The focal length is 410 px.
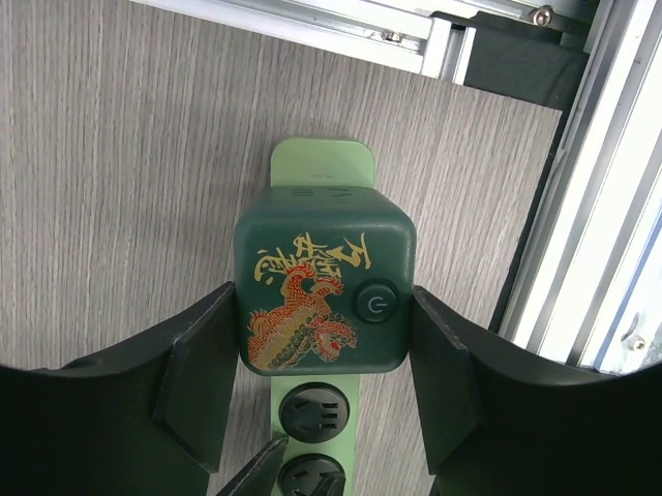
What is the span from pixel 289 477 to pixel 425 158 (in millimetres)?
183

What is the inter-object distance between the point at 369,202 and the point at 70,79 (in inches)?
5.93

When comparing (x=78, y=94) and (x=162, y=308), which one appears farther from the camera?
(x=162, y=308)

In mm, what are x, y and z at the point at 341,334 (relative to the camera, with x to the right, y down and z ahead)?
(3, 27, 127)

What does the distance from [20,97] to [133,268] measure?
91 mm

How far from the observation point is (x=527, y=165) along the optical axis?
0.695ft

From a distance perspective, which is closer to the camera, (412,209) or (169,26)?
(169,26)

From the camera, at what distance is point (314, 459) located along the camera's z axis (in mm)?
214

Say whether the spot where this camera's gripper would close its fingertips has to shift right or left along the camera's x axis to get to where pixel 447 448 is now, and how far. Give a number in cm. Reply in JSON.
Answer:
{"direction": "right", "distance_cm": 3.0}

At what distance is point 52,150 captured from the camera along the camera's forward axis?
0.19m

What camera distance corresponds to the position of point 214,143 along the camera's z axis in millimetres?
194

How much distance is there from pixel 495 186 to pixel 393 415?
149 millimetres

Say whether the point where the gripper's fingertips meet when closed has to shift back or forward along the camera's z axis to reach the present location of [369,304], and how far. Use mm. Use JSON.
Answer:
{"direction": "back", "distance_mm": 26}

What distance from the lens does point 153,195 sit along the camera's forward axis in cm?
19.8

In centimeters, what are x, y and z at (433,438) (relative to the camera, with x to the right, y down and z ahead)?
(2.7, 5.2, 10.9)

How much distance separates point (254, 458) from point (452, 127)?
0.19 metres

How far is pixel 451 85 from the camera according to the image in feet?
0.64

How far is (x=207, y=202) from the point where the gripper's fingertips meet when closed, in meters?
0.09

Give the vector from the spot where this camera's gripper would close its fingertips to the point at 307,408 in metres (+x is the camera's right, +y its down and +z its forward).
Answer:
(-0.010, 0.064, 0.055)

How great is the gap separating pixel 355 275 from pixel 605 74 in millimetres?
182

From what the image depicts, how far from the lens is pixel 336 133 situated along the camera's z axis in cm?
19.8

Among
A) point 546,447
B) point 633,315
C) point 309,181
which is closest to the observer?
point 546,447

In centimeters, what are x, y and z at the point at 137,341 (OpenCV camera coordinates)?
(-4.4, 2.1, 9.0)

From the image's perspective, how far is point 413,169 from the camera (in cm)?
20.7

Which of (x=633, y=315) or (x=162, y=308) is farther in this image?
(x=633, y=315)

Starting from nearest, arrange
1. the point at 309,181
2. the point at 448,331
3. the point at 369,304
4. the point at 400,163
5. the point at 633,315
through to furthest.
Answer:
the point at 448,331 → the point at 369,304 → the point at 309,181 → the point at 400,163 → the point at 633,315

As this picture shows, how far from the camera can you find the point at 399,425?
0.25 metres
